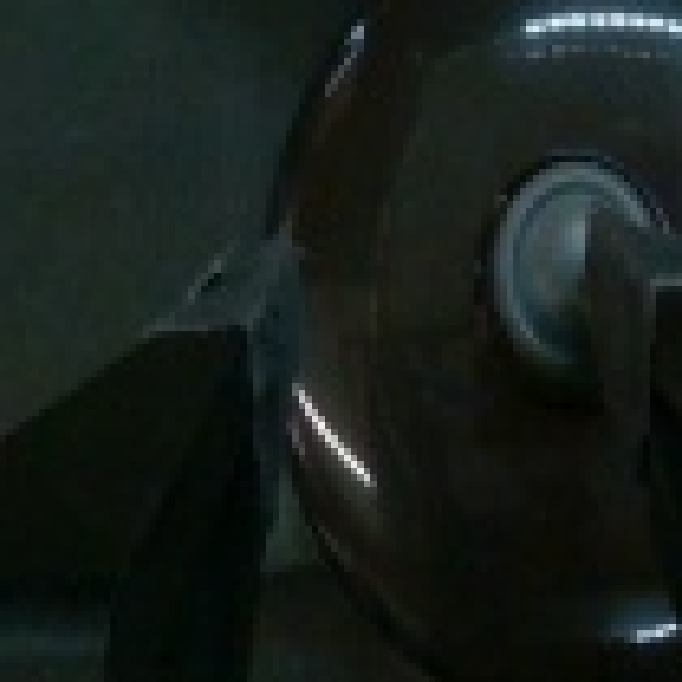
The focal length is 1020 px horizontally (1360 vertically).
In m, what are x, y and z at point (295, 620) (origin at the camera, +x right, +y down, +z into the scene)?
(-0.010, 0.045, 0.235)

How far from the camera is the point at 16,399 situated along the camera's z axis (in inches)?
9.98

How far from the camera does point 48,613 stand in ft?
0.247

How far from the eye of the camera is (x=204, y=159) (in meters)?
0.250

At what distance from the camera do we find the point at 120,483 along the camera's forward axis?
88 millimetres

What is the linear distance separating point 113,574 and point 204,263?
0.568 ft

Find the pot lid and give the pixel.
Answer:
[542, 269]

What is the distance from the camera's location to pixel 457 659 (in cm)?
16.4

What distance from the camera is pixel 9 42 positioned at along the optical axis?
0.264 m

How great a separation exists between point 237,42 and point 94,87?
38 mm

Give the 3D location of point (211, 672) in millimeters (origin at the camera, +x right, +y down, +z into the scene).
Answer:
(-14, 26, 113)

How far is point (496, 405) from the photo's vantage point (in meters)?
0.161

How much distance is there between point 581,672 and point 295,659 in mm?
89

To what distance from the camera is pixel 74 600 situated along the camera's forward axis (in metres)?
0.076
